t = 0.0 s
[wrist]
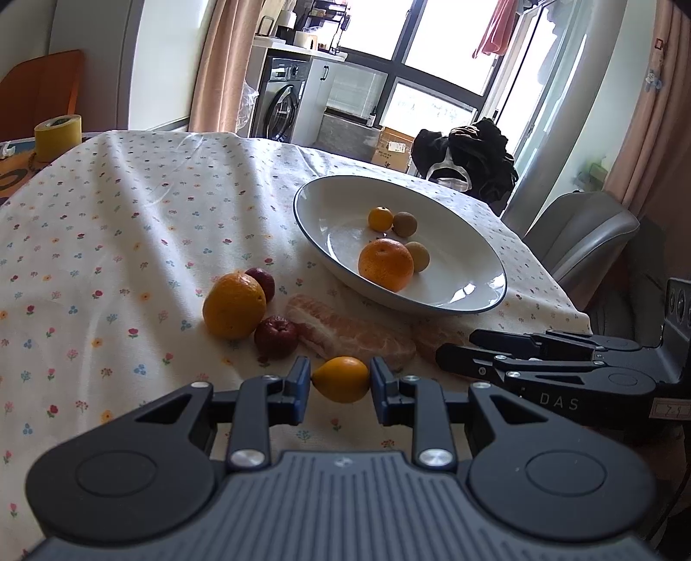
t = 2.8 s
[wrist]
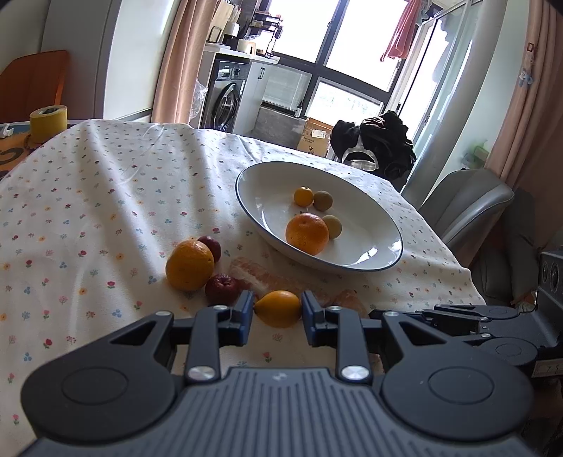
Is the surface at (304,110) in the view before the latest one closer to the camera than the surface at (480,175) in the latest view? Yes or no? No.
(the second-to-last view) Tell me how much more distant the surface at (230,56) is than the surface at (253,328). 28.8 inches.
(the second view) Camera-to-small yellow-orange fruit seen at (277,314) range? 5.1 inches.
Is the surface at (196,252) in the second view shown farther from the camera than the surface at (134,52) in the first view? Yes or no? No.
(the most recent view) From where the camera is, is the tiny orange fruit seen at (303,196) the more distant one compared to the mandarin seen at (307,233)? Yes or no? Yes.
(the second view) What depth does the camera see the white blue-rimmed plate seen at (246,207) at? 10.1 inches.
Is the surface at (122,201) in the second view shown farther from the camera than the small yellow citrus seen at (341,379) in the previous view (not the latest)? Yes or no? Yes.
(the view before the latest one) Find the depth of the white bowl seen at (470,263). 12.3 inches.
